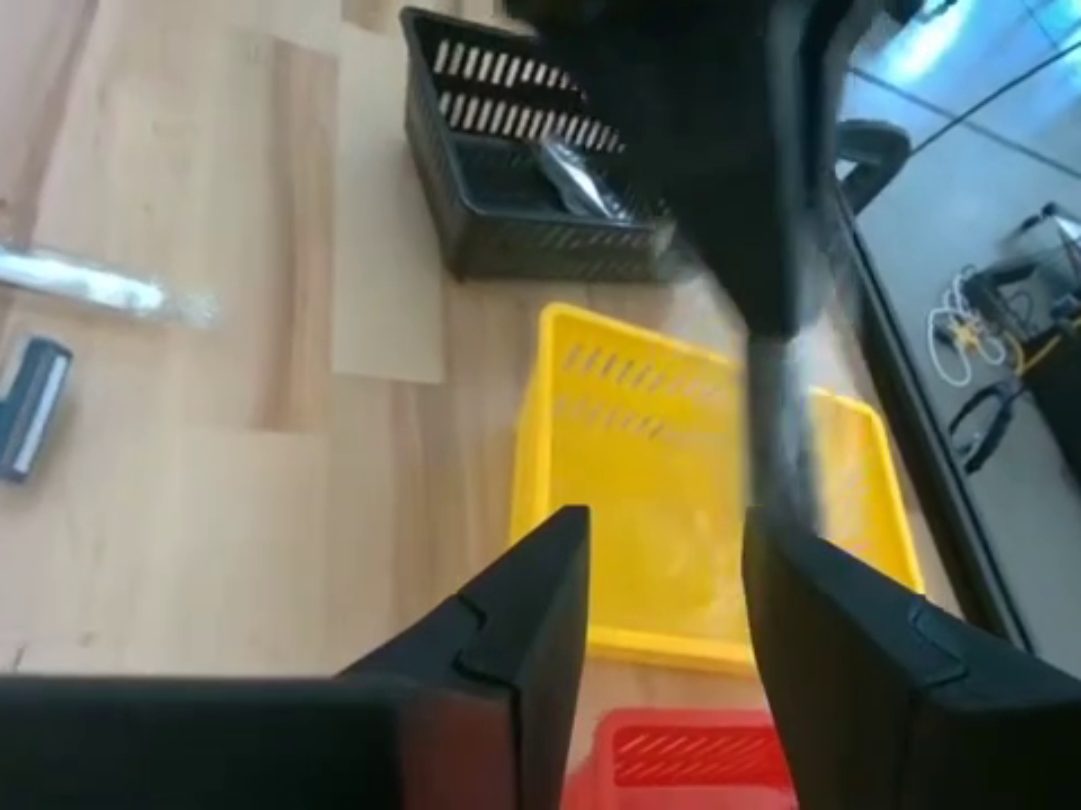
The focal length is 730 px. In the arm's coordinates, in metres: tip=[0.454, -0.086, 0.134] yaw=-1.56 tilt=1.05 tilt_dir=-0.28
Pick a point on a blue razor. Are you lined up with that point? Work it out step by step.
Blue razor: at (12, 417)
Where the gripper would land if lowered vertically: (424, 728)
Gap right in the picture ≈ -0.126 m
Gap up in the picture ≈ 0.062 m
Picture right, in the arm's axes = (cos(yaw), sin(yaw)) = (cos(-1.56), sin(-1.56)) = (0.011, -1.000)
Picture up, in the arm's axes = (-sin(yaw), cos(yaw)) = (1.000, 0.011)
Move = gap right × picture right + gap up × picture up = -0.126 × (0.011, -1.000) + 0.062 × (1.000, 0.011) = (0.061, 0.127) m
Target = tip + move = (0.454, -0.086) + (0.061, 0.127) = (0.515, 0.041) m
Distance to move = √(0.061² + 0.127²) = 0.141 m
Lined up (within 0.02 m)? 0.141 ≥ 0.02, so no
